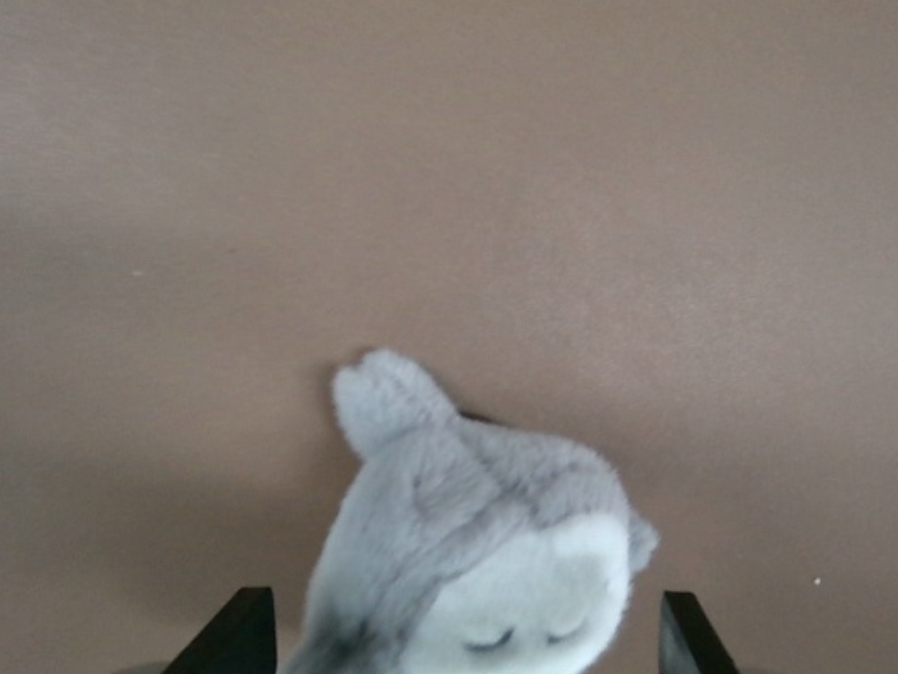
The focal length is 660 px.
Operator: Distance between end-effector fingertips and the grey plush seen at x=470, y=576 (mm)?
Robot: 16 mm.
